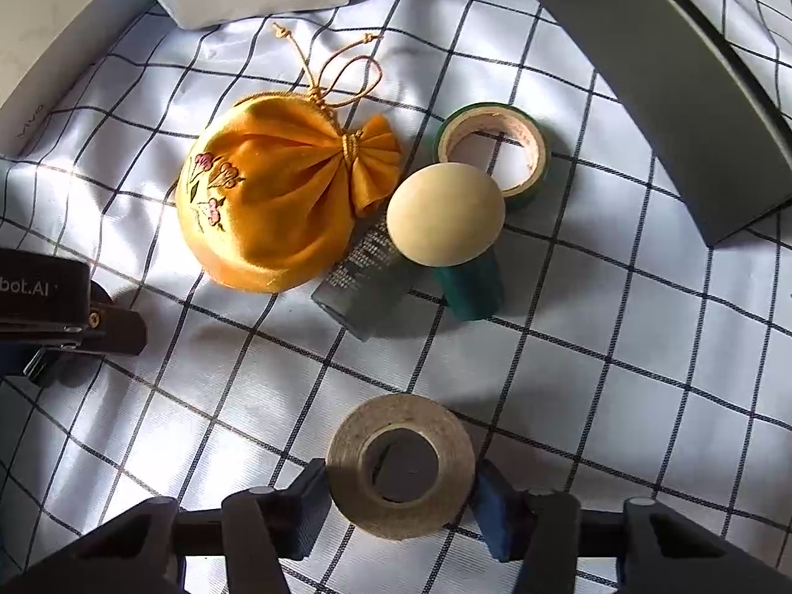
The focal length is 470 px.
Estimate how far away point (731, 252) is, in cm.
16.1
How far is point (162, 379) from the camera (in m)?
0.184
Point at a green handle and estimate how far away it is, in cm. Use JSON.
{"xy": [446, 213], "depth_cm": 13.6}
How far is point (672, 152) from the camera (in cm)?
15.8
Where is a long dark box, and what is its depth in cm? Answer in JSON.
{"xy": [679, 91], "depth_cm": 13.6}
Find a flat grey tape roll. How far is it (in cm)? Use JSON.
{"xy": [399, 504], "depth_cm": 12.3}
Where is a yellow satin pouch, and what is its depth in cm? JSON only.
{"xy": [273, 203], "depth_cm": 15.2}
